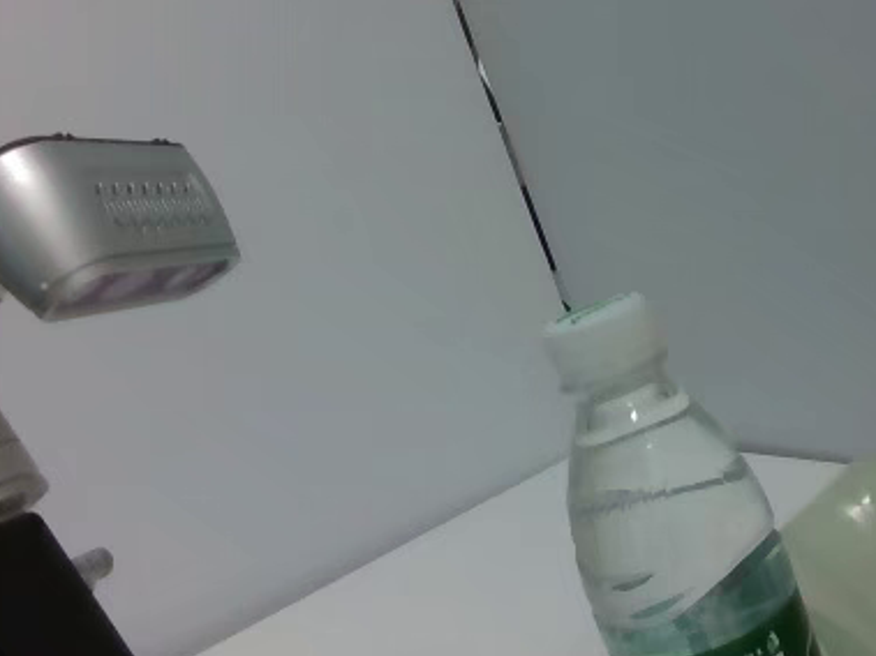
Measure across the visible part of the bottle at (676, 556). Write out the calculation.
Physical size ≈ 5.8 cm
Edge pixels: (586, 589), (773, 522)
Size in pixels = sqrt((773 - 586)^2 + (589 - 522)^2) = 199 px
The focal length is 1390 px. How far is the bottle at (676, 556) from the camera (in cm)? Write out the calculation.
Distance from the camera = focal length * physical size / size in pixels = 1390 * 5.8 / 199 = 40.5 cm
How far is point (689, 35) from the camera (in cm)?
72.9
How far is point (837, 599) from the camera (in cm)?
49.9
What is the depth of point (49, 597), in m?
0.41
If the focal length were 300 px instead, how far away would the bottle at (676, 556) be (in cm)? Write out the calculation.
Distance from the camera = focal length * physical size / size in pixels = 300 * 5.8 / 199 = 8.7 cm
